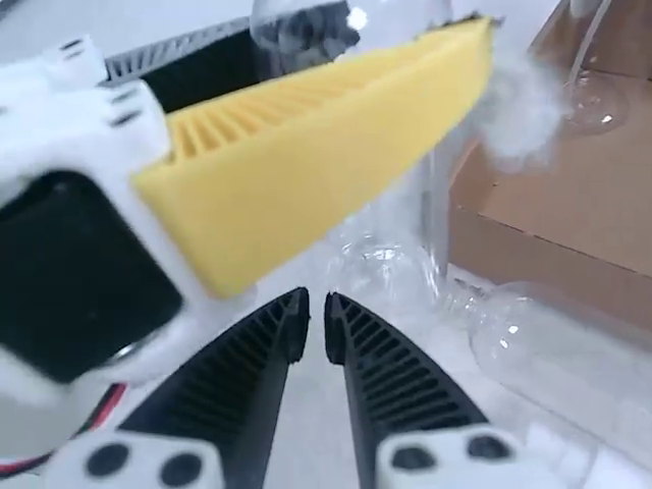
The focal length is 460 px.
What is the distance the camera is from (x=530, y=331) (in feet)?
0.694

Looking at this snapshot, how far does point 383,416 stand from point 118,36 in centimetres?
49.9

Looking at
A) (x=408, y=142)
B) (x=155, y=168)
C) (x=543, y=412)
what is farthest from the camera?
(x=543, y=412)

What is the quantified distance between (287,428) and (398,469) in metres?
0.149

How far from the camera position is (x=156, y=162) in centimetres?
6.3

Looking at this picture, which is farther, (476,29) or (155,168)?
(476,29)

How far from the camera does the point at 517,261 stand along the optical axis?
204mm

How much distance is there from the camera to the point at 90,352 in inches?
2.76

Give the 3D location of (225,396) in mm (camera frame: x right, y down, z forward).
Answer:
(-22, 30, 91)

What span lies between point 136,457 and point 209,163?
0.047 metres

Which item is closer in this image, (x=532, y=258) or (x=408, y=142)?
(x=408, y=142)

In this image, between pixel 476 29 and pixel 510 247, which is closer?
pixel 476 29

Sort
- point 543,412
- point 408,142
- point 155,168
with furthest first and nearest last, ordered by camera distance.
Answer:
point 543,412 > point 408,142 > point 155,168

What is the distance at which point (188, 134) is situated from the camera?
0.227 ft

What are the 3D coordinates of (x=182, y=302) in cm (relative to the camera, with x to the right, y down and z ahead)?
(-2.4, 0.9, 7.4)

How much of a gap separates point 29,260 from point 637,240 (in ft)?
0.855

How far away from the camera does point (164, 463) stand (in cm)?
7.1

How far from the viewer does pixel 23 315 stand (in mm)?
64

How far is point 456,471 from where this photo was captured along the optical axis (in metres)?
0.071

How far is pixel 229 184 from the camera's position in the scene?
67 millimetres

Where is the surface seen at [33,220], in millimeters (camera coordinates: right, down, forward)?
(-39, -3, 59)

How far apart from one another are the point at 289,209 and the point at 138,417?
1.85 inches

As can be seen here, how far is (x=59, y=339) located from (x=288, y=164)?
42 mm
